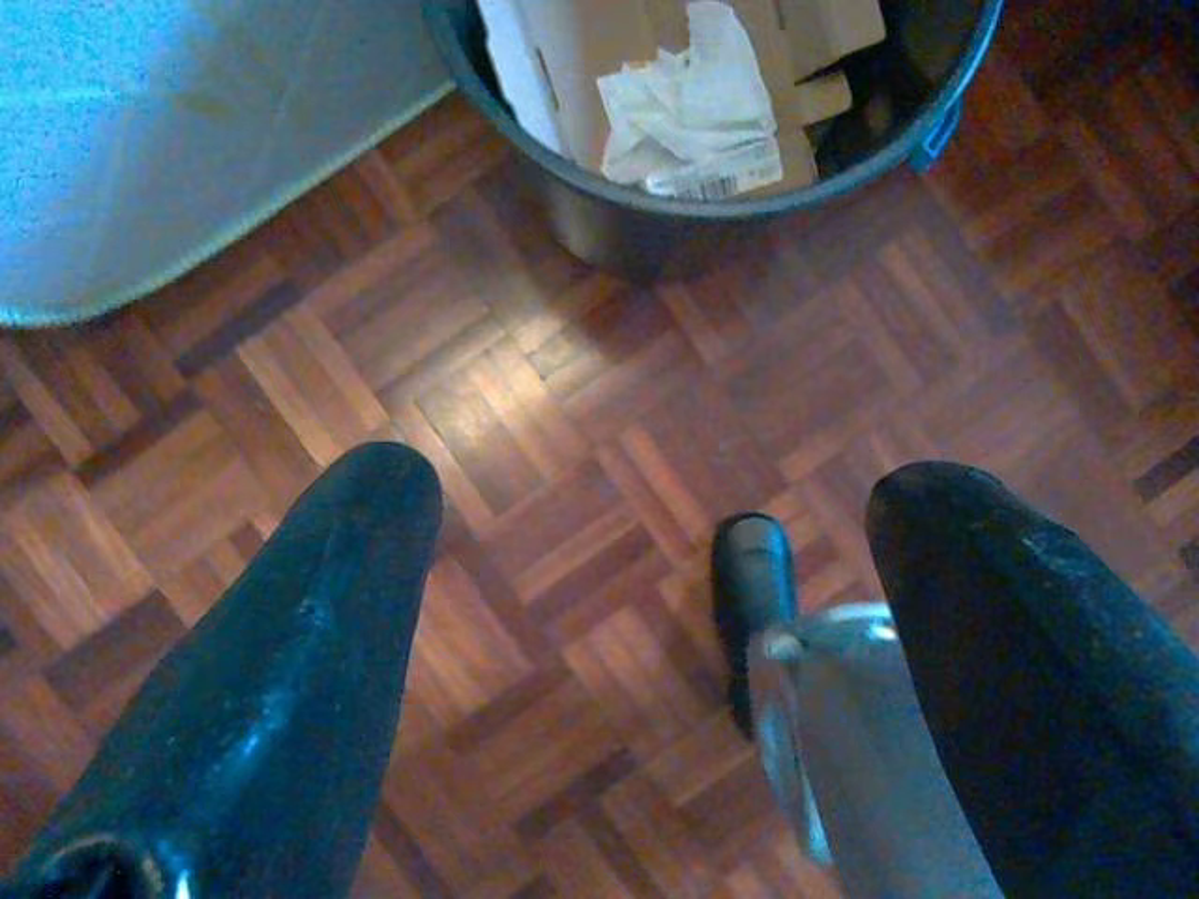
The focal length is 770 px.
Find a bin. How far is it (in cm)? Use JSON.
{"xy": [902, 130], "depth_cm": 38.2}
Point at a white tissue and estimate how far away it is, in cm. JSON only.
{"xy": [688, 111], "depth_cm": 47.2}
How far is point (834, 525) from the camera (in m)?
0.637
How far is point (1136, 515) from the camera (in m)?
0.639
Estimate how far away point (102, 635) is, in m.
0.636
